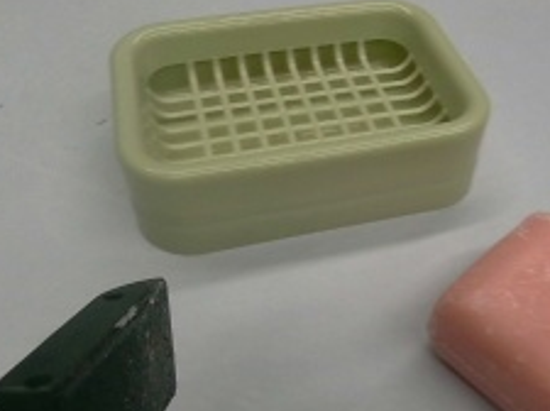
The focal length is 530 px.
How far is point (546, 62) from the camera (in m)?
0.246
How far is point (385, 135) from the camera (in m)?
0.165
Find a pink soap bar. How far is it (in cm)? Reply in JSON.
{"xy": [512, 316], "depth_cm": 13.2}
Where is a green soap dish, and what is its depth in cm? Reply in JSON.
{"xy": [304, 113], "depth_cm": 19.3}
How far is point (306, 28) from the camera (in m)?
0.205
